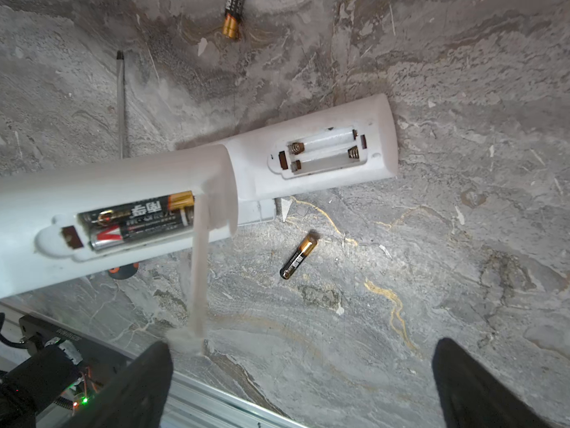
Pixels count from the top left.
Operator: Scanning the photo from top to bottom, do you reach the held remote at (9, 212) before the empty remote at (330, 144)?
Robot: no
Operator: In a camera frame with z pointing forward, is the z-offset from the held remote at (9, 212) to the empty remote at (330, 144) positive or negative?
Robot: positive
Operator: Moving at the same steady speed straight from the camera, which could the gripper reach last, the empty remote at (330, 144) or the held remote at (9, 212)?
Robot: the empty remote
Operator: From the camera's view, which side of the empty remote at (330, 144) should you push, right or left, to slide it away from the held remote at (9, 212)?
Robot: left
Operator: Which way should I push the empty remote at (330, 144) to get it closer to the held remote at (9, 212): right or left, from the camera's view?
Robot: left
